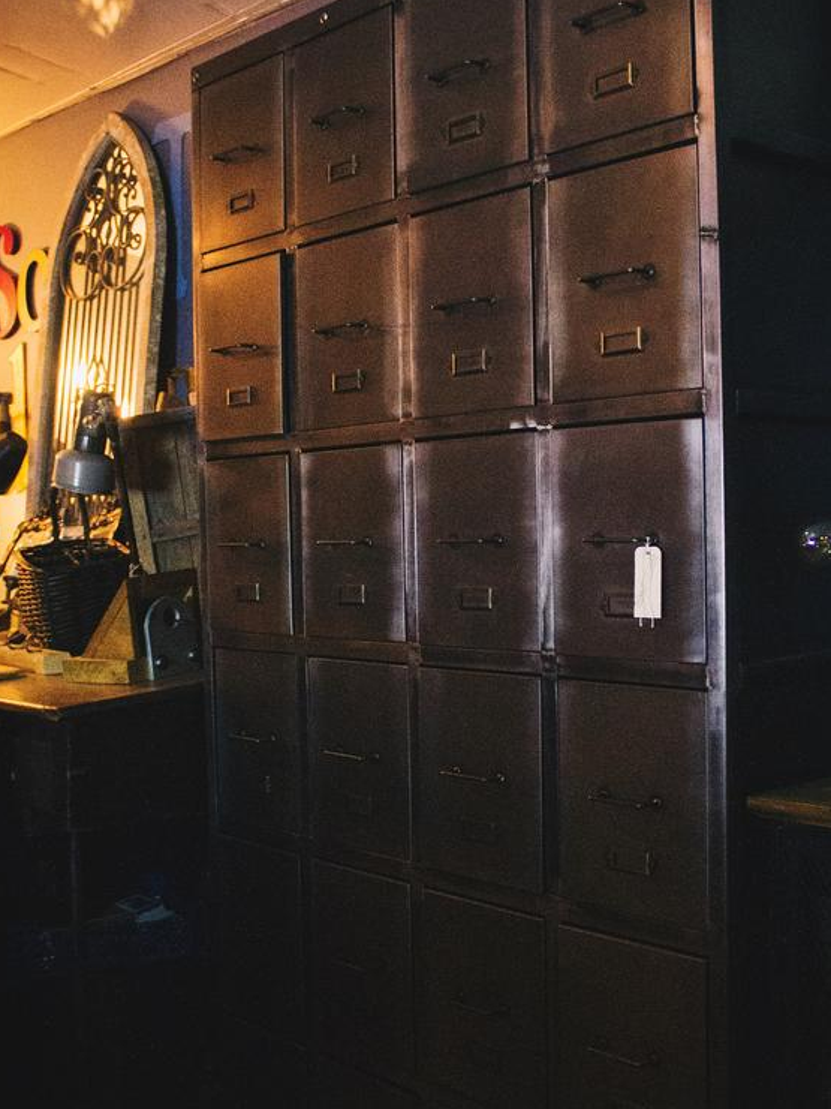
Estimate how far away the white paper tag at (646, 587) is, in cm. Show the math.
Edge pixels: (649, 542), (648, 623)
True size ~ 12.8 cm
Apparent size = sqrt((649 - 648)**2 + (623 - 542)**2) = 81 px
Focal length ~ 1460 px
Depth = focal length * true size / apparent size = 1460 * 12.8 / 81 = 230.7 cm
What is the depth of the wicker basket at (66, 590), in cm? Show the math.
Edge pixels: (74, 540), (74, 656)
True size ~ 30.8 cm
Apparent size = 656 - 540 = 116 px
Depth = focal length * true size / apparent size = 1460 * 30.8 / 116 = 387.7 cm
